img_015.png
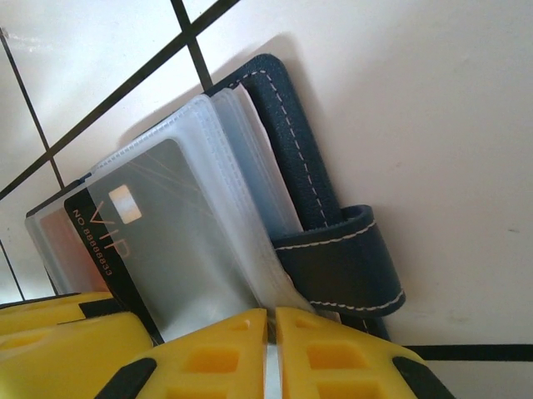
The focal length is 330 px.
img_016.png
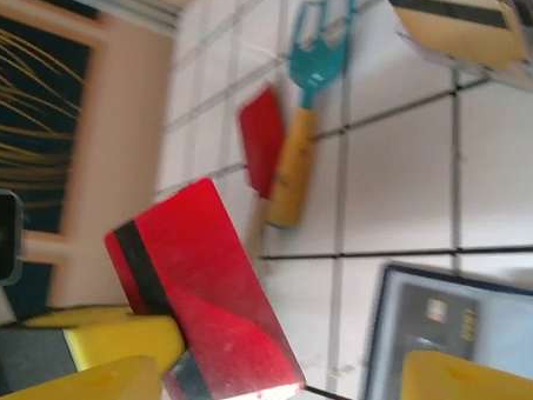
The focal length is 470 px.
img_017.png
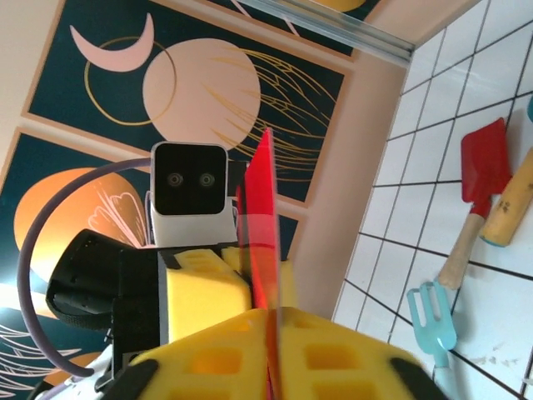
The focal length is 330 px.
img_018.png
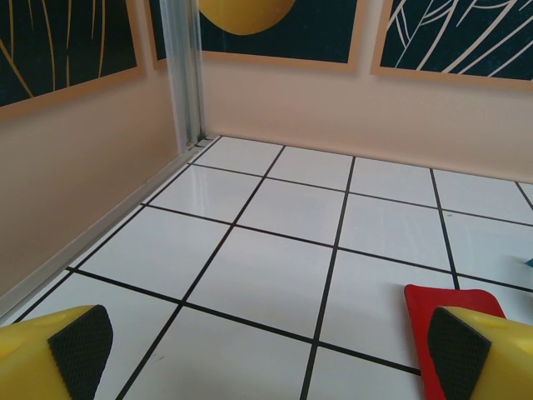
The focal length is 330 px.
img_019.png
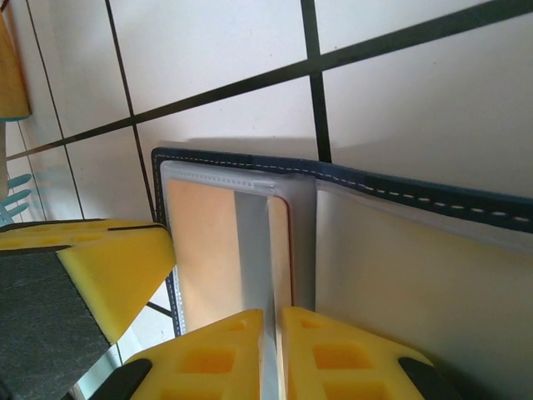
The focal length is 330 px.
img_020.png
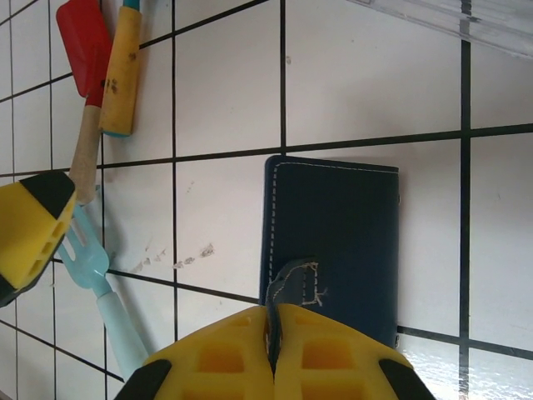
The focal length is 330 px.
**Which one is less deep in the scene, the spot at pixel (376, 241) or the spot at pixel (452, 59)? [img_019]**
spot at pixel (452, 59)

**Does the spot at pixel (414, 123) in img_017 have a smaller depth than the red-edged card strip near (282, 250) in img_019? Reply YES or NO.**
NO

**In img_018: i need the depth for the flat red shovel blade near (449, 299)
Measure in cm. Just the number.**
23.0

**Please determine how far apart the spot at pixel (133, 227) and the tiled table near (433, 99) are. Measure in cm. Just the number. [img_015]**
9.1

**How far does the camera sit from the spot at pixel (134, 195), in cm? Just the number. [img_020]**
28.9

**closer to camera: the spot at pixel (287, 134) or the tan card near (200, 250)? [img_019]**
spot at pixel (287, 134)

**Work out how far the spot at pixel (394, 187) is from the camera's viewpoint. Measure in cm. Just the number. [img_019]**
7.7

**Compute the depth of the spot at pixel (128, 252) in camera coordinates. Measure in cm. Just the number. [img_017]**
17.3

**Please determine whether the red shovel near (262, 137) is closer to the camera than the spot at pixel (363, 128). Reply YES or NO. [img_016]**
NO

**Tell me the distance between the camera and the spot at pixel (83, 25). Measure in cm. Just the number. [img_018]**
32.7

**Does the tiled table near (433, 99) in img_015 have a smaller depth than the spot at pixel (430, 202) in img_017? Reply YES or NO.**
YES

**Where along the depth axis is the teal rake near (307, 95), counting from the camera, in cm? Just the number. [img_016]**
38.5

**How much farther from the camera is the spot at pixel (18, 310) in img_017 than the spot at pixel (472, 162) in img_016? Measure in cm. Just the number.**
40.1

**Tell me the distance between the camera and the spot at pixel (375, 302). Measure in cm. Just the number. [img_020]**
15.6

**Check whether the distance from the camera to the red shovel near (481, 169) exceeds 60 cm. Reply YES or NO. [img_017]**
NO

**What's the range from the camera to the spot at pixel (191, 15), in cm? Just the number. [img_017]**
70.1

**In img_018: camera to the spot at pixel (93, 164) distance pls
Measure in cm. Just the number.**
36.3

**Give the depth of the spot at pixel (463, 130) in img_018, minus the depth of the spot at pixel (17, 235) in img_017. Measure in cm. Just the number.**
-23.1

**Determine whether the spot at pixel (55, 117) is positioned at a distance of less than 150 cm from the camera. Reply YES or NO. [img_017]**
YES

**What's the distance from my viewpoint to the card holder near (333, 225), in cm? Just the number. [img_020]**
14.2

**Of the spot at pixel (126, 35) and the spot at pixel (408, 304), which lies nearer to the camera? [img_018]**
spot at pixel (408, 304)

